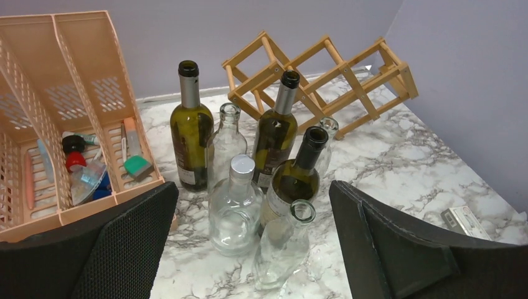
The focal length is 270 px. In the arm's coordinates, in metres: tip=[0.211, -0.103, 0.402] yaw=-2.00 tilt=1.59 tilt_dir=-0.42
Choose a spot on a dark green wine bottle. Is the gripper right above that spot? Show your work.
Dark green wine bottle: pixel (191, 116)
Spot straight below the gripper: below the picture
Error right in the picture ≈ -0.084 m
Error up in the picture ≈ 0.248 m
Picture right, in the arm's axes = (cos(yaw), sin(yaw)) = (cos(-2.00), sin(-2.00)) = (-0.416, -0.909)
Picture up, in the arm's axes = (-sin(yaw), cos(yaw)) = (0.909, -0.416)
Move = error right × picture right + error up × picture up = -0.084 × (-0.416, -0.909) + 0.248 × (0.909, -0.416) = (0.260, -0.027) m
Goal = tip + move = (0.211, -0.103) + (0.260, -0.027) = (0.471, -0.130) m
Distance to move = √(0.260² + (-0.027)²) = 0.261 m
Lined up (within 0.02 m)? 0.261 ≥ 0.02, so no
